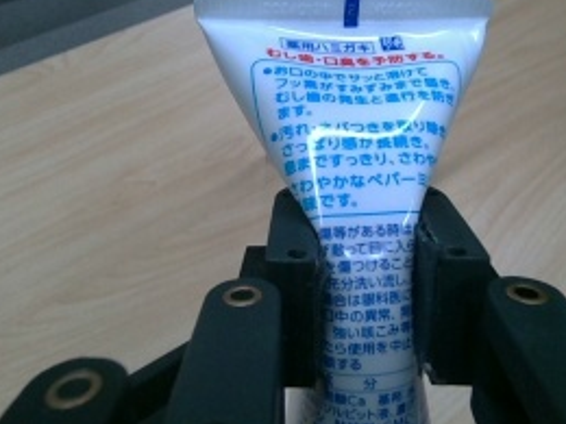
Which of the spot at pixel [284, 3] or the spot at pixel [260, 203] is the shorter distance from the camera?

spot at pixel [284, 3]

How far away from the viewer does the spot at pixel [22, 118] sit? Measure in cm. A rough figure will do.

38

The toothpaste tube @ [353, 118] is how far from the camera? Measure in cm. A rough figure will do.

9

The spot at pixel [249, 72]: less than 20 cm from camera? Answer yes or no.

Yes.

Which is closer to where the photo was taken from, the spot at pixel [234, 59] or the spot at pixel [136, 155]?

spot at pixel [234, 59]

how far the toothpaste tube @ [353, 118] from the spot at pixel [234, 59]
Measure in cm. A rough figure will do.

3

